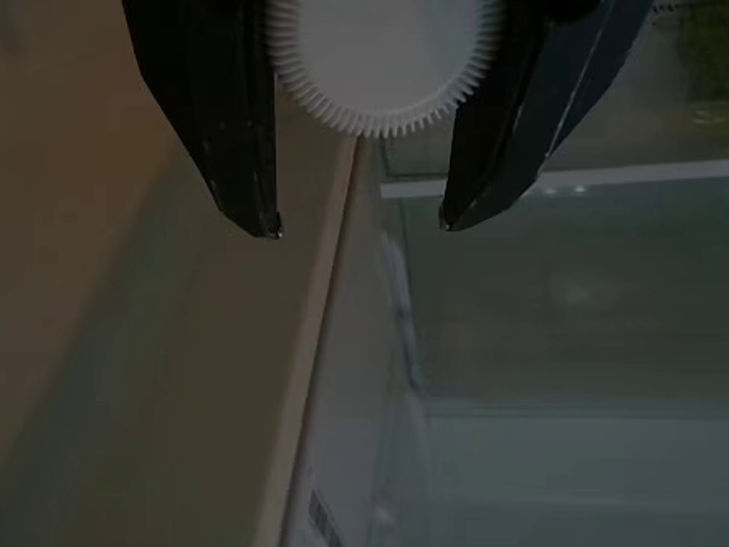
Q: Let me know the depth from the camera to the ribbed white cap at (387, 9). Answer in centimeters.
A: 7.6 cm
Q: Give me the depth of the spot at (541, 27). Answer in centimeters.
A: 7.3 cm
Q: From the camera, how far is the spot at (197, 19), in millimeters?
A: 70 mm
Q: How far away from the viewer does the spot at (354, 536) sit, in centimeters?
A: 30.3 cm
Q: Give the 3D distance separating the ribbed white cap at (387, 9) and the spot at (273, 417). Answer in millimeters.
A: 103 mm
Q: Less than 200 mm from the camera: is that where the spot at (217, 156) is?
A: yes
